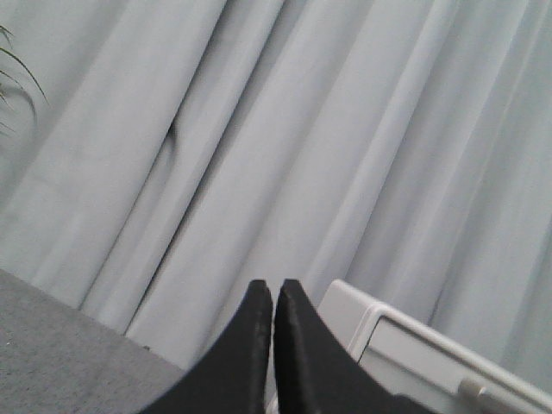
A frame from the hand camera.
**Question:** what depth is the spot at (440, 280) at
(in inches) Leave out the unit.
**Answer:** 26.0

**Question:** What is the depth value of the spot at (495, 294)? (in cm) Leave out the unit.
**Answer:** 63.3

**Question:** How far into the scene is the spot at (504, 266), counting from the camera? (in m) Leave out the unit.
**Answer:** 0.639

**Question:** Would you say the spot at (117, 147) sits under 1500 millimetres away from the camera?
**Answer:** yes

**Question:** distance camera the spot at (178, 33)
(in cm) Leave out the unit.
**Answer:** 66.8

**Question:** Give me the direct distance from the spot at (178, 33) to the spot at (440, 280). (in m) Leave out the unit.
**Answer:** 0.559

